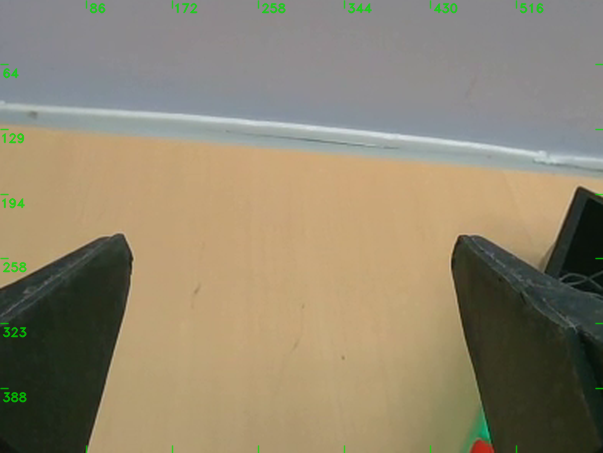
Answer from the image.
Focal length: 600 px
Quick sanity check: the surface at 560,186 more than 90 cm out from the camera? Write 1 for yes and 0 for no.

0

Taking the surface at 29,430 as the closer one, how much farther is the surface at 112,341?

Along the optical axis, the surface at 112,341 is offset behind the surface at 29,430 by 3.9 cm.

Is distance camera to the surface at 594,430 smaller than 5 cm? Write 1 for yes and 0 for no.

0

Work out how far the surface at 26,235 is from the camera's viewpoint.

The camera is separated from the surface at 26,235 by 43.4 cm.

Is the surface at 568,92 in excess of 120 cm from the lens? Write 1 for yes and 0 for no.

0

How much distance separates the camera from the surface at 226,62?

In this image, the depth of the surface at 226,62 is roughly 51.8 cm.

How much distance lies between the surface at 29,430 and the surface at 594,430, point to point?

The distance separating the surface at 29,430 and the surface at 594,430 is roughly 8.6 cm.

